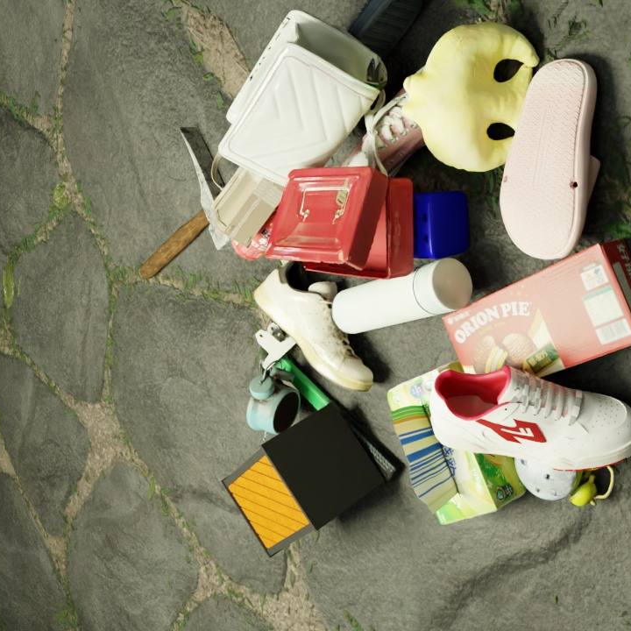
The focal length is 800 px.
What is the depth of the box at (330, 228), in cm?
99.8
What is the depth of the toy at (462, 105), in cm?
92.5
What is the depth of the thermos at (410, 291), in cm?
106.0
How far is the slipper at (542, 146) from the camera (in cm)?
89.6
